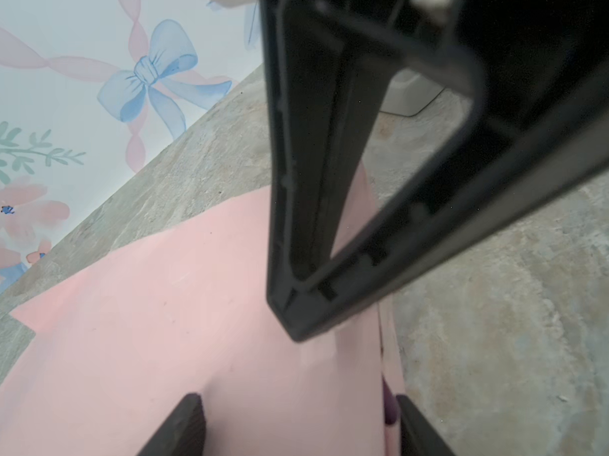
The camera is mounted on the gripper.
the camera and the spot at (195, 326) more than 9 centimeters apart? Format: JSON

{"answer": true}

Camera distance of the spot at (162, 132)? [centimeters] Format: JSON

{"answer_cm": 47.0}

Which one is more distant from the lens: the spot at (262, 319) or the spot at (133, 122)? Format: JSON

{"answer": "spot at (133, 122)"}

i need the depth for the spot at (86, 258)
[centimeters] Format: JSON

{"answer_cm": 36.1}

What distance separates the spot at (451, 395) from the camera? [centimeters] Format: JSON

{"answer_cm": 13.7}

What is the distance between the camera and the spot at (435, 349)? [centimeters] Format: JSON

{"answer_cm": 15.0}

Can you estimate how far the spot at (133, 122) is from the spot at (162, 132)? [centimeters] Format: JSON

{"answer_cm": 3.8}

